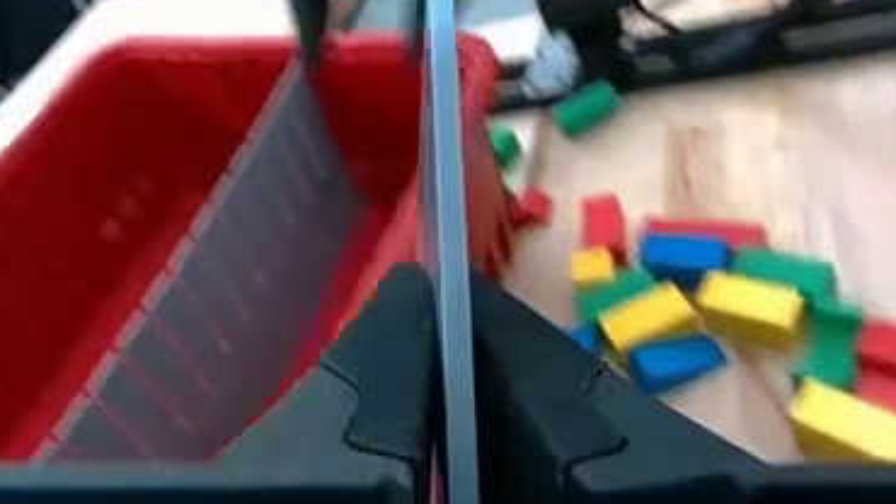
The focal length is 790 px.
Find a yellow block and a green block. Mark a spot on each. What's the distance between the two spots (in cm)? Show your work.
Yellow block: at (749, 308), depth: about 52.8 cm
Green block: at (587, 107), depth: about 76.4 cm
Gap across the image: about 15.9 cm
Depth gap = 76.4 - 52.8 = 23.6 cm
Distance = sqrt(gap across the image^2 + depth gap^2) = sqrt(15.9^2 + 23.6^2) = 28.5 cm
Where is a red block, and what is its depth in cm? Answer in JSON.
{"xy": [887, 338], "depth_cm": 48.4}
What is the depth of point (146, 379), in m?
0.526
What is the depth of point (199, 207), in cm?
86.8
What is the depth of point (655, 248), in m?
0.602
